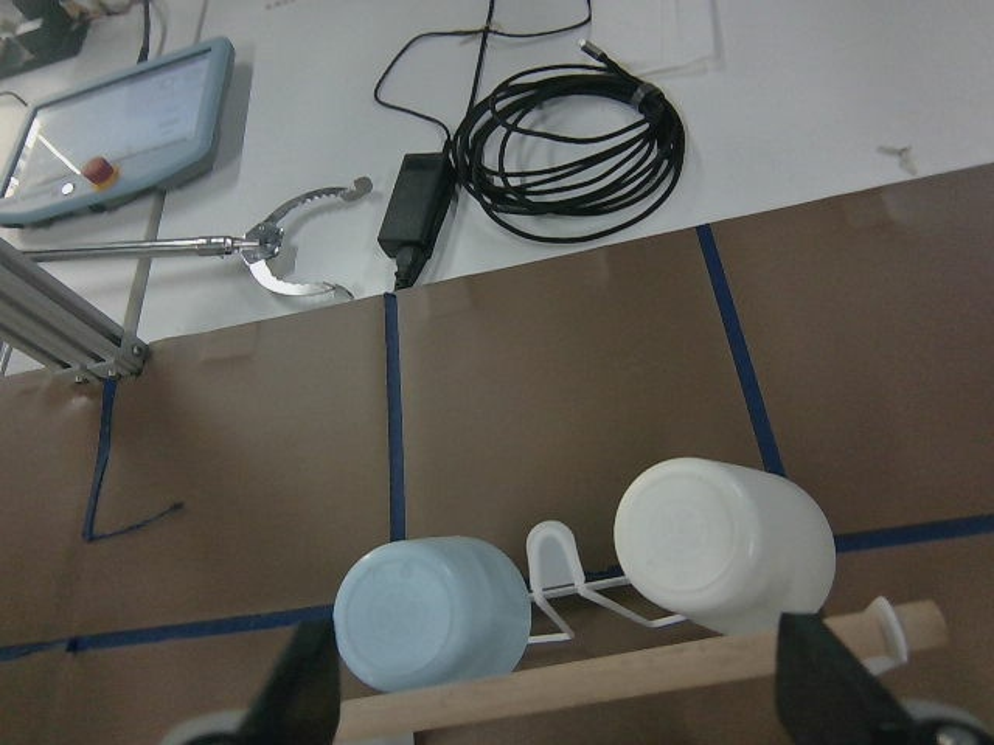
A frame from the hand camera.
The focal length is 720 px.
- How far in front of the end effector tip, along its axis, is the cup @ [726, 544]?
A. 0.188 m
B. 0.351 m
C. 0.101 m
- C
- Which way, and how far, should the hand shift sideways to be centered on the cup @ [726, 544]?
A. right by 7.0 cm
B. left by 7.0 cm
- A
